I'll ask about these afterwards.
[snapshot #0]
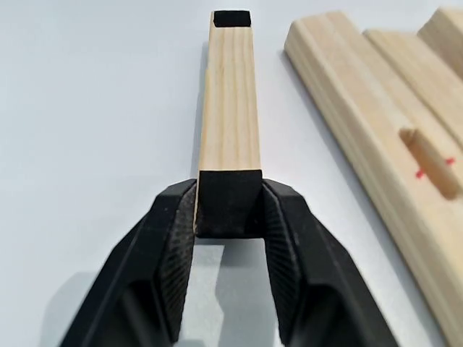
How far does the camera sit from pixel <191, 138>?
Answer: About 5.2 in
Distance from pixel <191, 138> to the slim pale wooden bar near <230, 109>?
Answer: About 1.3 in
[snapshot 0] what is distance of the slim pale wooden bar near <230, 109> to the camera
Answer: About 4.5 in
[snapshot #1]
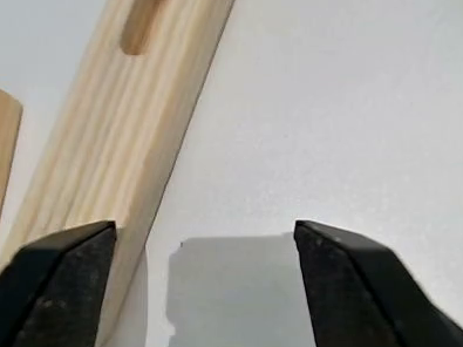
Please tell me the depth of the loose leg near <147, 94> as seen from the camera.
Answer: About 4.9 in
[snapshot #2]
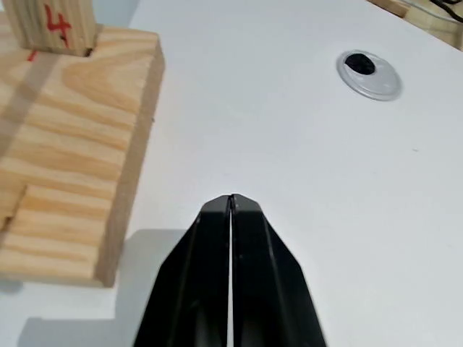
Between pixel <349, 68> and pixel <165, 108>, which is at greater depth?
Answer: Pixel <349, 68>
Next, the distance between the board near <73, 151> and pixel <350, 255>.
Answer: About 6.0 in
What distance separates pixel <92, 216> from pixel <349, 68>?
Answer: About 8.5 in
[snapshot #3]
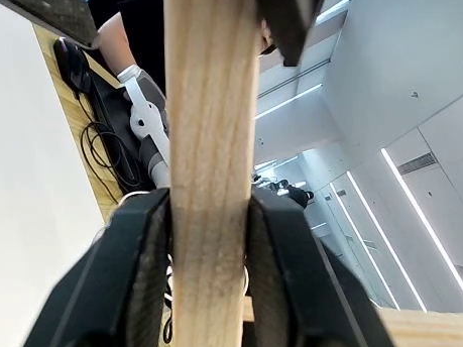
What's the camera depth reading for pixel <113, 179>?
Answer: About 19.5 in
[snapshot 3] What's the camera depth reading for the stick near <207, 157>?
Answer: About 3.2 in
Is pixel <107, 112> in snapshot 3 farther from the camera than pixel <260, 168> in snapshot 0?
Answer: Yes
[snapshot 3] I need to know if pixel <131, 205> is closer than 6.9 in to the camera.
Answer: Yes
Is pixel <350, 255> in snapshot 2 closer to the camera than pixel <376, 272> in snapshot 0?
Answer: No
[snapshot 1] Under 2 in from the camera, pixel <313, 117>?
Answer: No
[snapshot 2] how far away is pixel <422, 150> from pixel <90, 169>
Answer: About 8.4 in
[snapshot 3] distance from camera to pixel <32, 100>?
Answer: About 14.4 in
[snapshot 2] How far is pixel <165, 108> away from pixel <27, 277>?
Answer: About 4.5 in
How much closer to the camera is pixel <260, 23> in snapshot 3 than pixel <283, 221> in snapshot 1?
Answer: 1.6 in
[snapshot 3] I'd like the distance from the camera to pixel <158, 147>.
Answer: About 22.4 in
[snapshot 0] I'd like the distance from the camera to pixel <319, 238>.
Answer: About 2.4 in
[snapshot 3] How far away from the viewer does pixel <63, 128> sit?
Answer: About 15.8 in
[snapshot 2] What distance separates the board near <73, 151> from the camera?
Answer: About 4.2 in
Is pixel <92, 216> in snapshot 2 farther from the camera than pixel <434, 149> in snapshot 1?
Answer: No
